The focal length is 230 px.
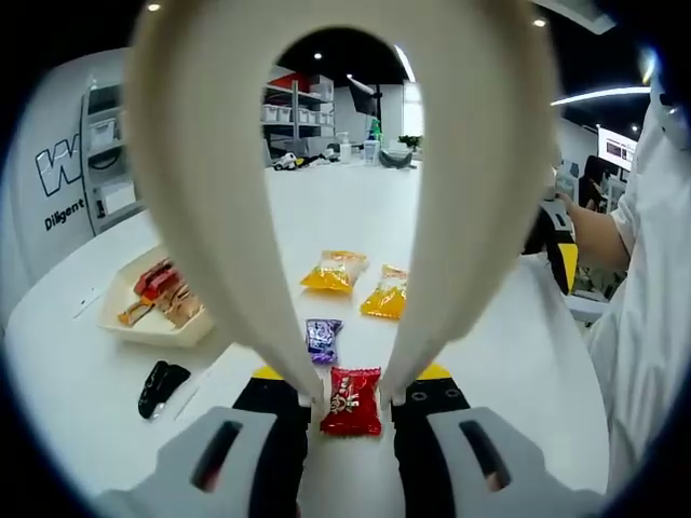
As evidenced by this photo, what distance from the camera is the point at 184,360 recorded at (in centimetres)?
12.5

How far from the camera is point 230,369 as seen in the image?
0.128 metres

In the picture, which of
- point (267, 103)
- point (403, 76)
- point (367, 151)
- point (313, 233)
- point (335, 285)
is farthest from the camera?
point (403, 76)

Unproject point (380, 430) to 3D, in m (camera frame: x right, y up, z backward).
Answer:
(0.015, -0.088, -0.092)

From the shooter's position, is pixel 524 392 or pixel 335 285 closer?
pixel 524 392

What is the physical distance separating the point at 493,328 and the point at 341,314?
131mm

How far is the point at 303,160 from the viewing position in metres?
1.049

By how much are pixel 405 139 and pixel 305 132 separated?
168.2 cm

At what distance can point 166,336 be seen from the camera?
10.9 centimetres

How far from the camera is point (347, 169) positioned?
94.9 cm

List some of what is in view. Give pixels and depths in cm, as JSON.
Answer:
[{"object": "red packet", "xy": [350, 400], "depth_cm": 10.5}]

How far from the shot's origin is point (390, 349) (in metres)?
0.151

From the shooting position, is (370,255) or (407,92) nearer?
(370,255)

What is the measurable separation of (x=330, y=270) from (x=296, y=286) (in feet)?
0.128

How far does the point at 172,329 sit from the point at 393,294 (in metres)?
0.191

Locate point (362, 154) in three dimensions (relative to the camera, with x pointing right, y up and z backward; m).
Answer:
(0.077, 0.687, -1.405)

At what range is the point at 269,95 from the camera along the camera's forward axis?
8.224 feet

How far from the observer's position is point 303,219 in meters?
0.382
